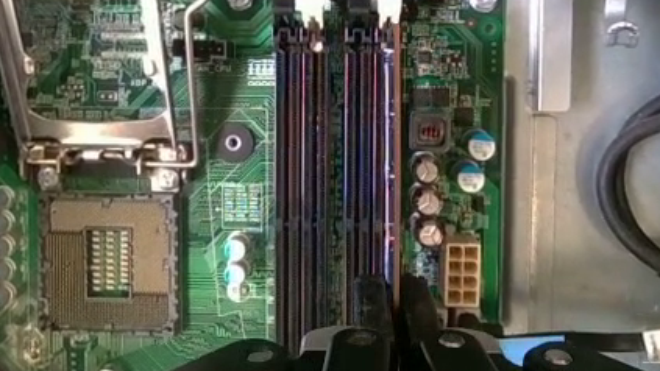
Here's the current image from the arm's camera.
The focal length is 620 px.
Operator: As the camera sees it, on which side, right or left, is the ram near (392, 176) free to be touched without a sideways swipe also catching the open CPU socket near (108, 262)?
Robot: right
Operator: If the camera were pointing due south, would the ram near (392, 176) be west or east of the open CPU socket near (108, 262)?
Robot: west
